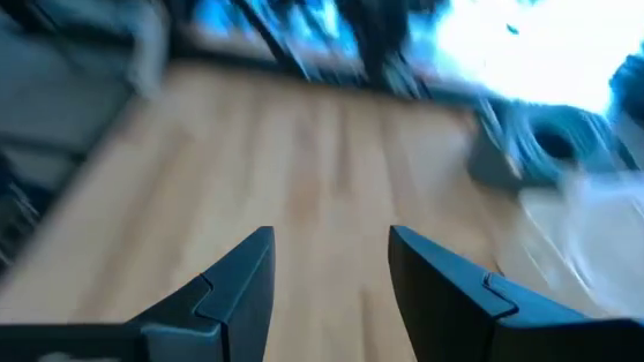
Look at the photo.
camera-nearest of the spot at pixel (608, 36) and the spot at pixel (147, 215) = The spot at pixel (147, 215).
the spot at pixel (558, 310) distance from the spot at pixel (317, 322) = 29.8 centimetres.
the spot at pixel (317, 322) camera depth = 34.0 centimetres.
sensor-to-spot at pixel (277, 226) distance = 41.6 centimetres.
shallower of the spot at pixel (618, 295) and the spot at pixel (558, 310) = The spot at pixel (558, 310).
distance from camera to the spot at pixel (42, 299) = 30.4 centimetres.
